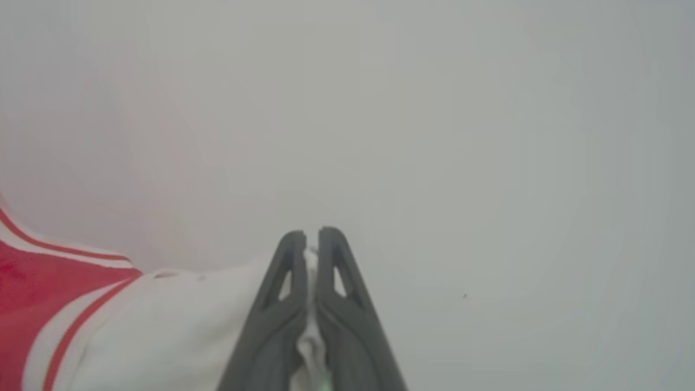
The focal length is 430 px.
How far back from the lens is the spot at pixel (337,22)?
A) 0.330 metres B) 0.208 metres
A)
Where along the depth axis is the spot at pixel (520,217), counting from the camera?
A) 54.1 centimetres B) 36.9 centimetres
B)
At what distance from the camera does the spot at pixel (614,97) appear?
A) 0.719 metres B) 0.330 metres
B)
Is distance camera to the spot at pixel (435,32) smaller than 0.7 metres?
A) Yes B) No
A)
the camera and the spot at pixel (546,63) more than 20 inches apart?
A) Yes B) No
B)
